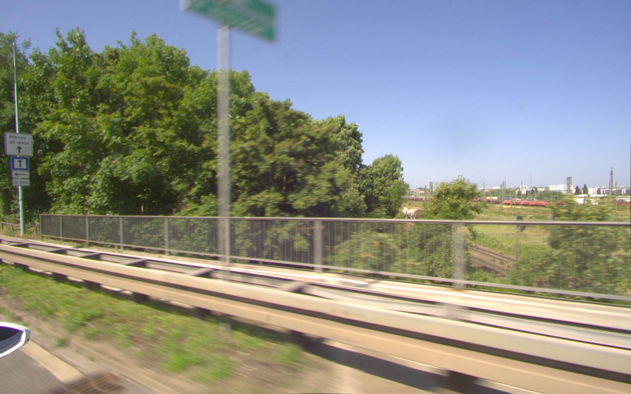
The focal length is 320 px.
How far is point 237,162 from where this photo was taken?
10.6 meters

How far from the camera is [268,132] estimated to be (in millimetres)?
12310

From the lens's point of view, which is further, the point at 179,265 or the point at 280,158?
the point at 280,158

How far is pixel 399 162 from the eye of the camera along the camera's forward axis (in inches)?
2472

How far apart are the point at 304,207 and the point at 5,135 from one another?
1788 cm

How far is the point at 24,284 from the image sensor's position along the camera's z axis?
5765 millimetres

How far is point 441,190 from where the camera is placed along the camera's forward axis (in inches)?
1311

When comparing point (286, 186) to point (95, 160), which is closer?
point (95, 160)

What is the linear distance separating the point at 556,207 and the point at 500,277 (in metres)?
23.8

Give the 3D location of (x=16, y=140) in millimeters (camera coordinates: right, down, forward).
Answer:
(-13609, -2764, 14692)

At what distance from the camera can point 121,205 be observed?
1249 cm

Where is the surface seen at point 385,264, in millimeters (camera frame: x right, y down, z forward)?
(2243, 1883, 10345)

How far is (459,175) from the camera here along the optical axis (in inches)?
1352

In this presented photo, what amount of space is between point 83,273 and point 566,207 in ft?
61.8

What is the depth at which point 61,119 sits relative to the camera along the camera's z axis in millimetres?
11694

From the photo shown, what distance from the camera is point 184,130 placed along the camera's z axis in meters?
13.4

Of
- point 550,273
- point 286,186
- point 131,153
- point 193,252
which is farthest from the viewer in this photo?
point 550,273

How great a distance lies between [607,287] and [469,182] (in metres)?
20.9

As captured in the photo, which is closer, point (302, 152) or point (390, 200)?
point (302, 152)

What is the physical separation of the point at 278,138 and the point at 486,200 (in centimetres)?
2583

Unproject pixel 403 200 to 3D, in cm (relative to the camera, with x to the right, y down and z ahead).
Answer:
(1565, -51, 5760)

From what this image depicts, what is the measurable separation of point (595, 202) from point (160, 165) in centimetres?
2101

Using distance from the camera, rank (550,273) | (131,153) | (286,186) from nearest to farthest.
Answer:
(131,153), (286,186), (550,273)
